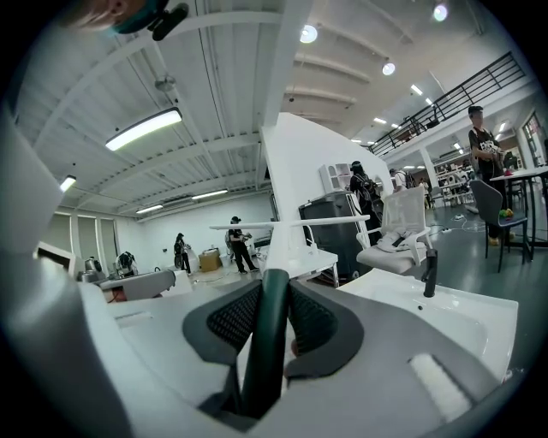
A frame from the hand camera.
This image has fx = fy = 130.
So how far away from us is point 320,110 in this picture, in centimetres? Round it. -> Around 518 centimetres.
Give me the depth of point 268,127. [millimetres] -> Around 1743 millimetres.
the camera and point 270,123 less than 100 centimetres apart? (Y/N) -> N.
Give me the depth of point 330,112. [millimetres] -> Around 5323 millimetres.
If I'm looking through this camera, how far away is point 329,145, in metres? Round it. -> Around 2.92 metres.
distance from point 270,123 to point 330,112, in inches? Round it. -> Around 243 inches.
